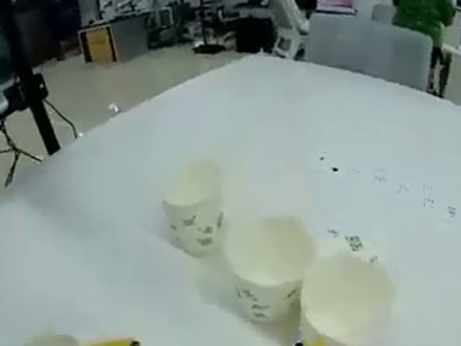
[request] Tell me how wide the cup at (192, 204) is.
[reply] 6 centimetres
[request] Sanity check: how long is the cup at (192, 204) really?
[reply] 10 centimetres
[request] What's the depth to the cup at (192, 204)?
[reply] 28 centimetres
